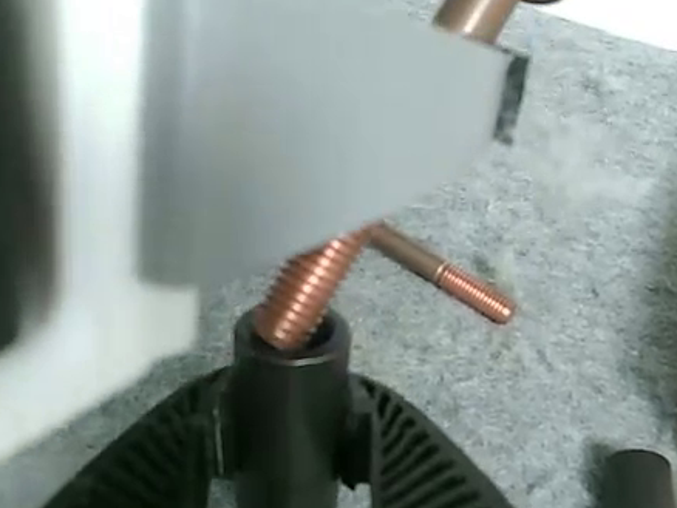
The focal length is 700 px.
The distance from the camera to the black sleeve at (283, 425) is 11 centimeters.
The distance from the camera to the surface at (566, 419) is 22 centimeters.
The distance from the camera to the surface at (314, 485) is 12 centimeters.
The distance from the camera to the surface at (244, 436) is 11 centimeters.
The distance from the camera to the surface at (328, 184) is 7 centimeters.
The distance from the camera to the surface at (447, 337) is 24 centimeters.
